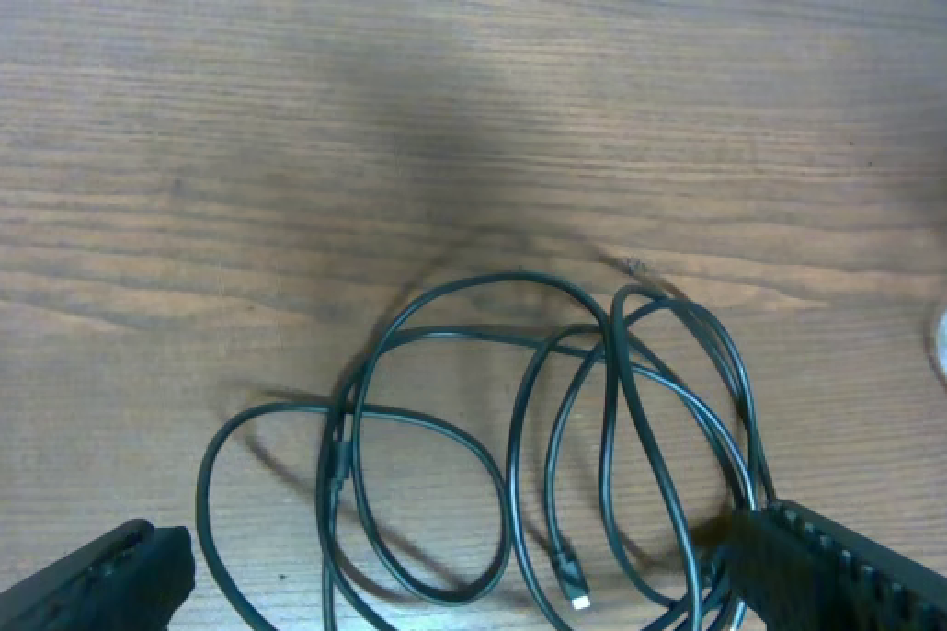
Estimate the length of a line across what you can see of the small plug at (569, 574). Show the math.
True span ≈ 2.6 cm
Edges: (562, 553), (580, 607)
Span in pixels = sqrt((580 - 562)^2 + (607 - 553)^2) = 57 px
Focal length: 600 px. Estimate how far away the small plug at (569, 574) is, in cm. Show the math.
Depth = focal length * true span / span in pixels = 600 * 2.6 / 57 = 27.4 cm
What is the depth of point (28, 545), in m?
0.250
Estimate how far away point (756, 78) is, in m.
0.369
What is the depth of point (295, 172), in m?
0.307
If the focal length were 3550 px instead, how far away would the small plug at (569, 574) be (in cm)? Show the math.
Depth = focal length * true span / span in pixels = 3550 * 2.6 / 57 = 161.9 cm
